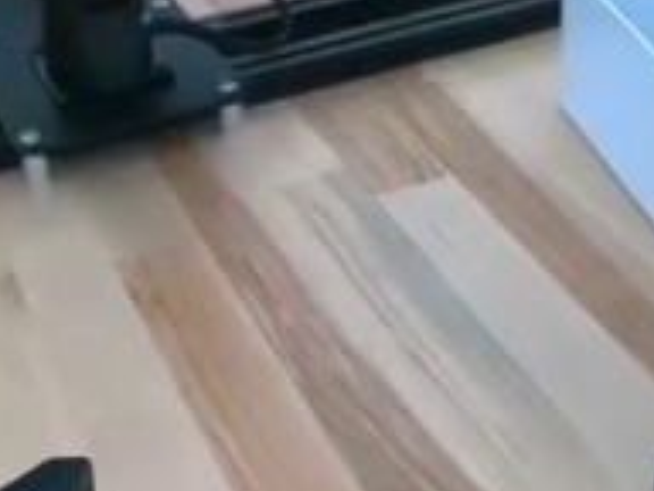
1. Identify the one closer to the camera: the spot at x=304, y=475 or the spot at x=45, y=254.
the spot at x=304, y=475
2. Straight-line distance, the spot at x=311, y=373 to the spot at x=274, y=298 in centimeters?
approx. 5.0 centimeters
3. Please report the distance between the lens and the spot at x=5, y=90. (in centimeters)
approx. 58.5 centimeters
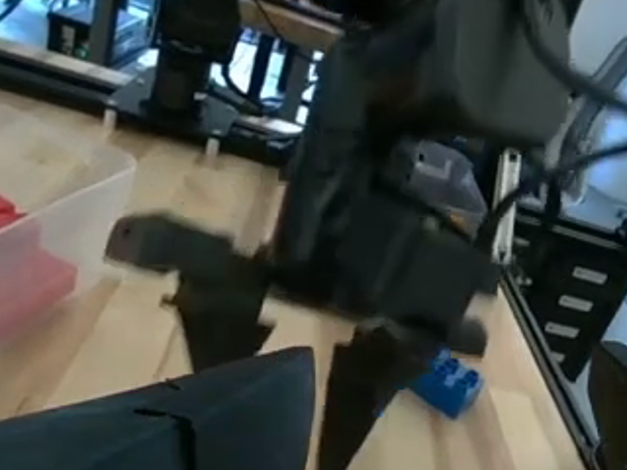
4. Identify the one closer to the camera: the spot at x=537, y=404 or the spot at x=334, y=455.
the spot at x=334, y=455
5. Straight-line distance, the spot at x=488, y=349 to the spot at x=377, y=77 in centimeters?
approx. 30.9 centimeters
6. Please report the distance between the lens and the spot at x=541, y=224. (in centimeters)
approx. 76.0 centimeters
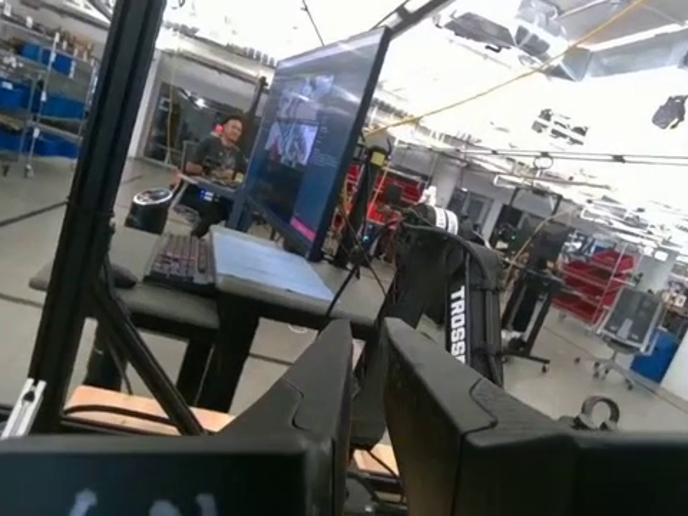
7. Identify the one closer to the camera: the spot at x=645, y=371 or the spot at x=181, y=93.
the spot at x=181, y=93
8. Straight-line distance, the spot at x=265, y=377 to the spot at x=660, y=260 in centimeters?
approx. 514.6 centimeters
9. Please report the distance between the lens and the spot at x=601, y=347. (in centimeters)
approx. 602.3 centimeters
